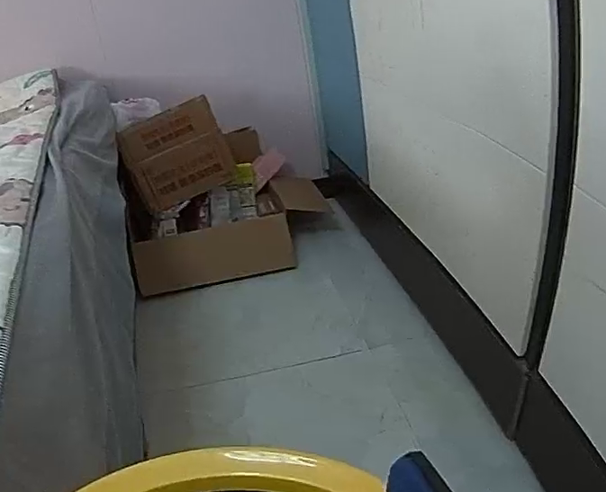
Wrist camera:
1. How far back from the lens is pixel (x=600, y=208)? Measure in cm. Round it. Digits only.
62
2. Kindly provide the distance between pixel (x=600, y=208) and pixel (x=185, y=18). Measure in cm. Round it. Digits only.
131
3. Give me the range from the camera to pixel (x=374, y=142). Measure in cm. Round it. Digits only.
136
